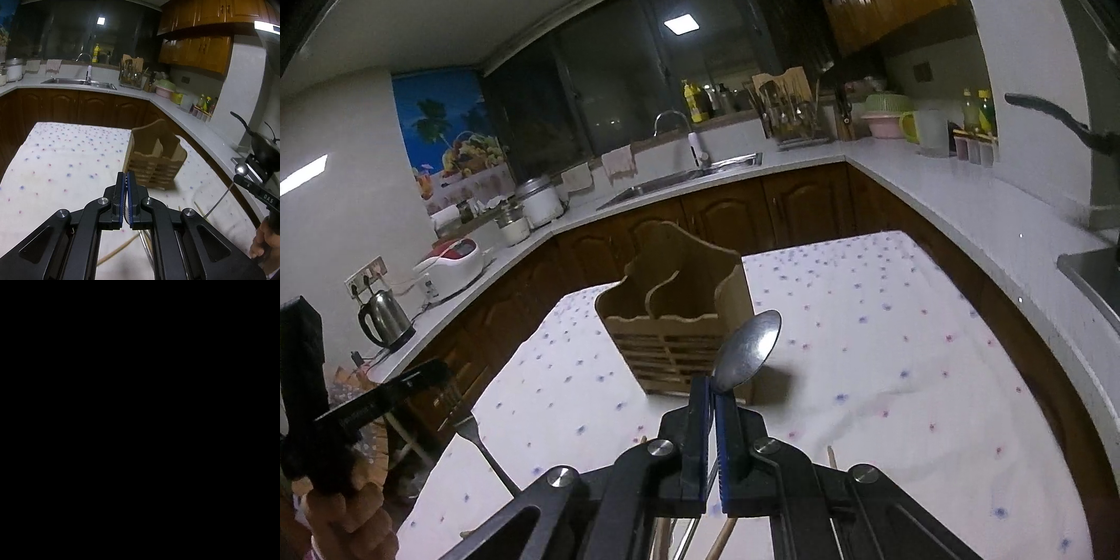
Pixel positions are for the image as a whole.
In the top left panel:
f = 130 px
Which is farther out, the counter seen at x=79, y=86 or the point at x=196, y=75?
the point at x=196, y=75
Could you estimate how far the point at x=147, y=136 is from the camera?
345 millimetres
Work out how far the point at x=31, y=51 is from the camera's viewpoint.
1090 millimetres
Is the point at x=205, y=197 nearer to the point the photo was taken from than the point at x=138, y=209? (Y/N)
N
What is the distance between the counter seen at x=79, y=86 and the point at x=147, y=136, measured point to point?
1048 millimetres
